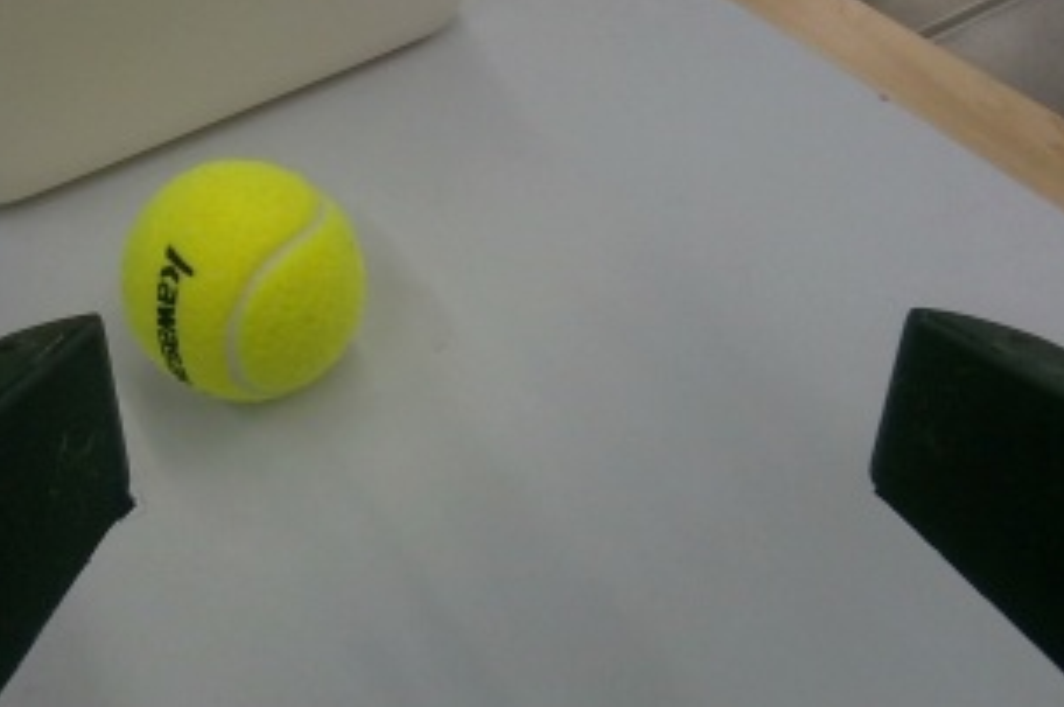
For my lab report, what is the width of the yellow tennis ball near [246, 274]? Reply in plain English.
The width across the yellow tennis ball near [246, 274] works out to 2.4 in.
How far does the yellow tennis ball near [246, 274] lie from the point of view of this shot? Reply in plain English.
Measured from the camera, the yellow tennis ball near [246, 274] is 7.4 in away.
